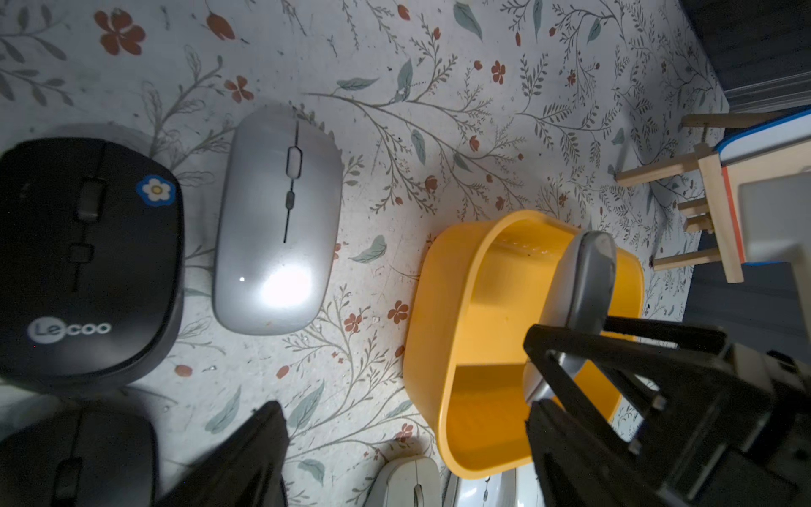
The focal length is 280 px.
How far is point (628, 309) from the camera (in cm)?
27.8
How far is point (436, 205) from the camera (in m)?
0.216
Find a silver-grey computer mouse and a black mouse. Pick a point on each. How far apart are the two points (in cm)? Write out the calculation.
Silver-grey computer mouse: at (280, 212), depth ~ 14.2 cm
Black mouse: at (91, 203), depth ~ 10.6 cm
Difference across the image ~ 5.5 cm
Depth difference = 14.2 - 10.6 = 3.6 cm
Straight-line distance = sqrt(difference across the image**2 + depth difference**2) = sqrt(5.5**2 + 3.6**2) = 6.6 cm
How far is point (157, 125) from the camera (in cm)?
13.0
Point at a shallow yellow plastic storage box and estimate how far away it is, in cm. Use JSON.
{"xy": [491, 263], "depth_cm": 24.8}
